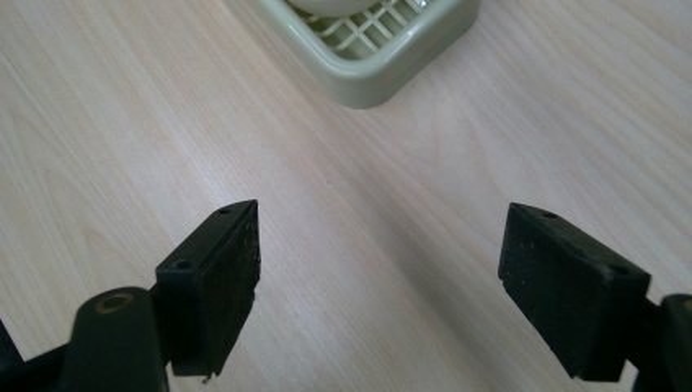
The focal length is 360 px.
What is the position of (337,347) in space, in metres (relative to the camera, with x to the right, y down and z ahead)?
(-0.003, 0.070, 0.165)

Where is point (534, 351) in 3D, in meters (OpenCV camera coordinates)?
(0.082, 0.067, 0.152)

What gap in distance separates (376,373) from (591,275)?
0.393ft

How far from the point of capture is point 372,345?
162 mm

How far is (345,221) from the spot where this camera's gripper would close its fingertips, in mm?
56

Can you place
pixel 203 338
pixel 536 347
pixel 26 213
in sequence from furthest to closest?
1. pixel 26 213
2. pixel 536 347
3. pixel 203 338

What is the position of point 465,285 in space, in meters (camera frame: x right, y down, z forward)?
(0.054, 0.039, 0.158)

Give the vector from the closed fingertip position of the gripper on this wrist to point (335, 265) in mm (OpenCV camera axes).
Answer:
(-13, 24, 55)

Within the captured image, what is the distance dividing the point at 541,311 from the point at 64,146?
0.771 feet

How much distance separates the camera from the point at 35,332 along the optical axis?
0.187 metres

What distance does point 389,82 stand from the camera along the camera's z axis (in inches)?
6.02

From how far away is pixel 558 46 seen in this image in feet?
0.521

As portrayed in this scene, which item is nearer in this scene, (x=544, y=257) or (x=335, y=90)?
(x=544, y=257)

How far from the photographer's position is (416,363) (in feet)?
0.521

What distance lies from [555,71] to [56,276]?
270 millimetres

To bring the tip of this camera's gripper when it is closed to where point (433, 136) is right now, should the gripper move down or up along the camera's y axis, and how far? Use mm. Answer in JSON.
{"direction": "up", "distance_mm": 36}

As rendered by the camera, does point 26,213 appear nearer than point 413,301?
No

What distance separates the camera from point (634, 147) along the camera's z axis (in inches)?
5.98

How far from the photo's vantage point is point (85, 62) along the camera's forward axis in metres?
0.195

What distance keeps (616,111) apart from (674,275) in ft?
0.239

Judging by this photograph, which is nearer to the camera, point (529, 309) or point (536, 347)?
point (529, 309)

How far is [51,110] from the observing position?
196mm

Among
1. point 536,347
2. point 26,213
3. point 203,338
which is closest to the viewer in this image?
point 203,338

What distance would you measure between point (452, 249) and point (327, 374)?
0.082 m

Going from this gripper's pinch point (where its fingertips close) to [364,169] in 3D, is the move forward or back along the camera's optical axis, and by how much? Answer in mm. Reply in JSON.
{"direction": "forward", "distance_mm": 56}

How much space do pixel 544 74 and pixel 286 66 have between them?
0.121m

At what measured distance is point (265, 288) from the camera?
171mm
